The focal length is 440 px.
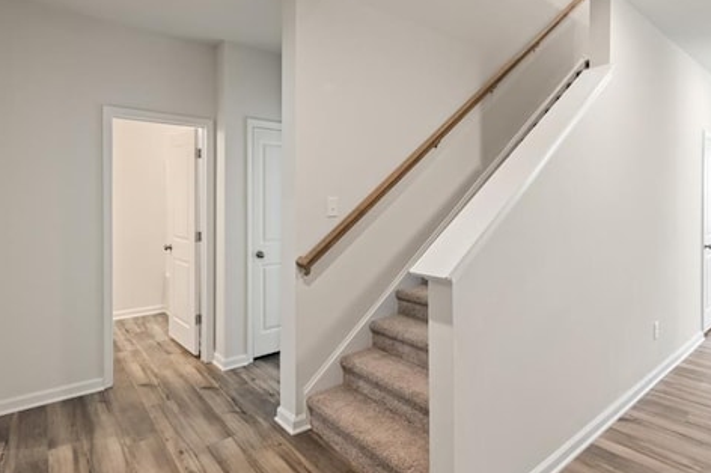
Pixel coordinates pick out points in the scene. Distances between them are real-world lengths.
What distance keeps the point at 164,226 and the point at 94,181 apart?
2.36 meters

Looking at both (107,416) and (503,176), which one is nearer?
(503,176)

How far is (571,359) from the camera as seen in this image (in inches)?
92.4

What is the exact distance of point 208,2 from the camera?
108 inches

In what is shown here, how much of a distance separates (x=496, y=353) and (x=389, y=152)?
160 centimetres

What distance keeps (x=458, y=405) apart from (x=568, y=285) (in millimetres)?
981

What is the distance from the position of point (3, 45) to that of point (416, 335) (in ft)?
10.0

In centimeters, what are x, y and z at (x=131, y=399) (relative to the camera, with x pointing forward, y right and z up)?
(290, -150, -109)

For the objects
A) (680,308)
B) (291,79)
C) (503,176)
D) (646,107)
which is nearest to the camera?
(503,176)

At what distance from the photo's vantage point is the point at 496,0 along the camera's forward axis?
3.13 metres

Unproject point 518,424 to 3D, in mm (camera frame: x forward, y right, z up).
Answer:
(1996, 705, -815)

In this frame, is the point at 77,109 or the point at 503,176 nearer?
the point at 503,176

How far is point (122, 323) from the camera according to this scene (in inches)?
187

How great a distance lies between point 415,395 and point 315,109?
1660mm

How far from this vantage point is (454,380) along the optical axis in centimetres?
166

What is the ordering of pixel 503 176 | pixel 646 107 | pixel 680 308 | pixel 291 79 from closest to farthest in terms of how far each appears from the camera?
pixel 503 176
pixel 291 79
pixel 646 107
pixel 680 308

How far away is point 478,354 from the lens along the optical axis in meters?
1.76

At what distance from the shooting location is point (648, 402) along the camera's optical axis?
3.04 meters

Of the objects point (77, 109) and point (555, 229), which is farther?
point (77, 109)

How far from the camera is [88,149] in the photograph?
292cm

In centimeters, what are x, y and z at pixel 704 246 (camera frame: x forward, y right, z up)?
(414, 309, -8)

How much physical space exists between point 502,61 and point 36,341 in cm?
408

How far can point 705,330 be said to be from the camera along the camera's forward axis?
14.7ft
